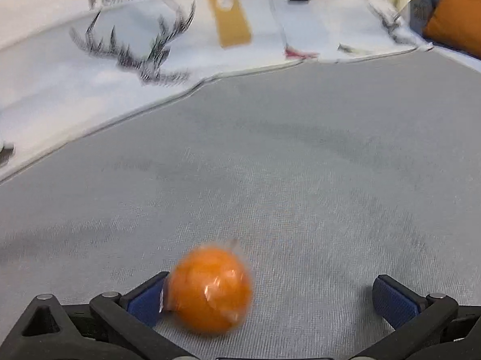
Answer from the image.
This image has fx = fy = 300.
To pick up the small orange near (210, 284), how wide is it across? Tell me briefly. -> Maybe 3.5 cm.
